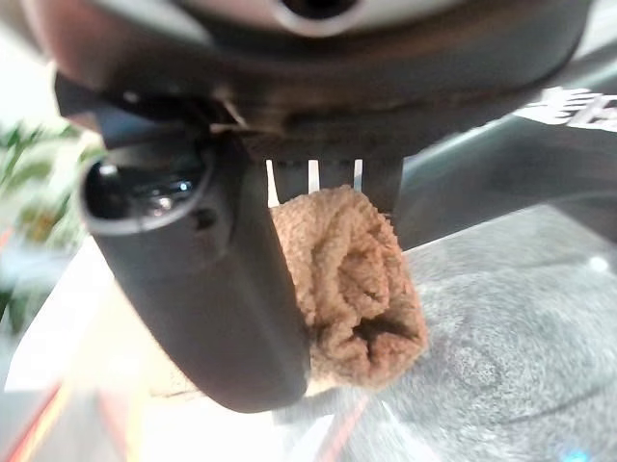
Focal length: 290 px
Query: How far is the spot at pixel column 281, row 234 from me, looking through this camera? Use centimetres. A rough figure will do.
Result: 9 centimeters
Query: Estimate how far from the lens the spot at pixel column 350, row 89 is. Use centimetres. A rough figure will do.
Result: 5 centimeters
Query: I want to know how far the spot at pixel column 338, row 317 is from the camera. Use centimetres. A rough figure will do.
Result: 8 centimeters
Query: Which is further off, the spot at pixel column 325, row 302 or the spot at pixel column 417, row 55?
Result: The spot at pixel column 325, row 302
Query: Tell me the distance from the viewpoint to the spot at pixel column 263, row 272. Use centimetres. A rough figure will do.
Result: 7 centimeters
